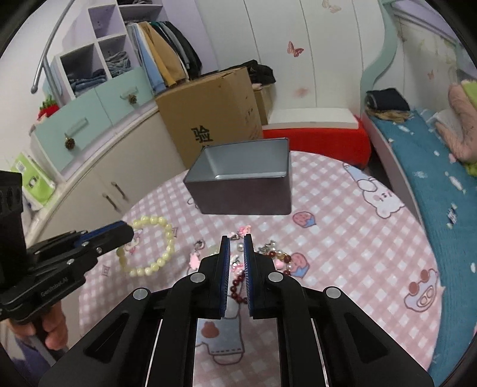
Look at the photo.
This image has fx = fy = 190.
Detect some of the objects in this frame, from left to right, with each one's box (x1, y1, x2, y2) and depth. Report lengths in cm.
1. folded dark clothing: [105, 51, 132, 78]; 70.7 cm
2. brown cardboard box: [156, 68, 263, 168]; 78.6 cm
3. gray metal box: [184, 138, 292, 215]; 23.3 cm
4. folded dark clothing: [226, 60, 276, 85]; 101.5 cm
5. brown cardboard box: [254, 85, 272, 125]; 108.6 cm
6. red box: [263, 118, 371, 168]; 104.8 cm

